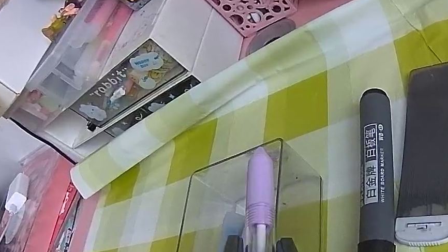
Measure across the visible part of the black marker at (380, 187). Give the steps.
Physical span ≈ 1.6 cm
Edge pixels: (361, 187), (394, 187)
Apparent span = 394 - 361 = 33 px
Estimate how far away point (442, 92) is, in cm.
19.5
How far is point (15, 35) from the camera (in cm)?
30.9
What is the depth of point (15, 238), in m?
0.547
